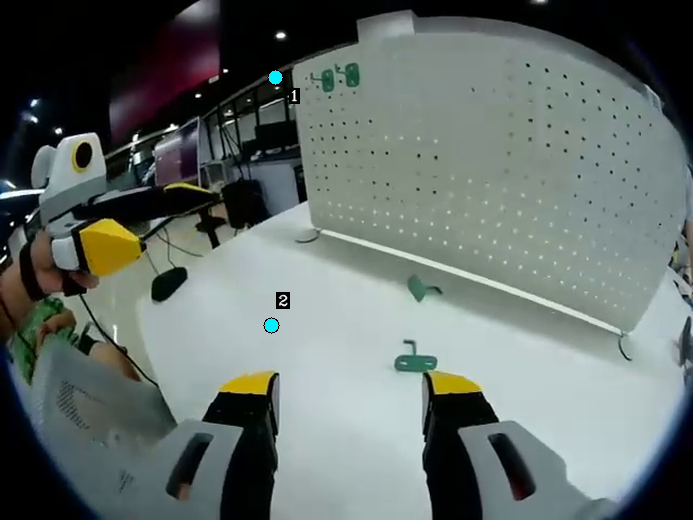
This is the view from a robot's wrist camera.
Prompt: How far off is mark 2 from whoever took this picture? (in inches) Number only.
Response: 11.3

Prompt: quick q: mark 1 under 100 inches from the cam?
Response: No

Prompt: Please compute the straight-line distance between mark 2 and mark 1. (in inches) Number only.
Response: 201.2

